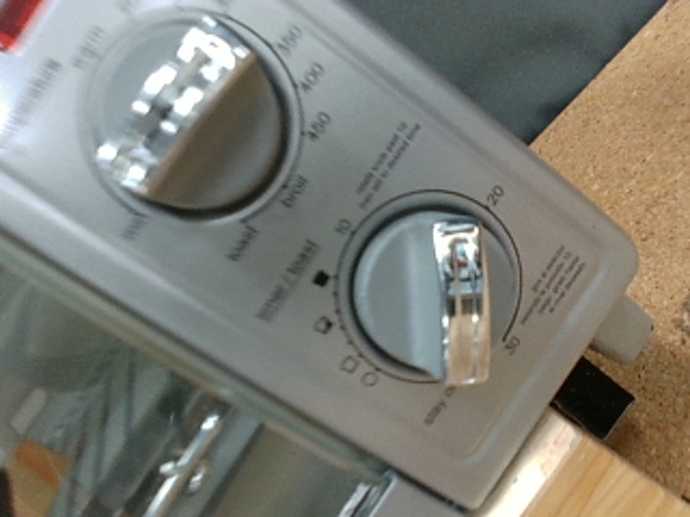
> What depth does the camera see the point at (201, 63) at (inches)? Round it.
The point at (201, 63) sits about 4 in away.
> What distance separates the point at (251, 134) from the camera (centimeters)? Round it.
It's 13 cm away.
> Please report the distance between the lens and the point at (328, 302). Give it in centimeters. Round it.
14 cm or so.
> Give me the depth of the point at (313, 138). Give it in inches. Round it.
The depth is 5 in.
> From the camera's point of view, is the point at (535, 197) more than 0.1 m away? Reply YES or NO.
YES
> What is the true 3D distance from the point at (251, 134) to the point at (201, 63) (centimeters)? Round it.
It's about 2 cm.
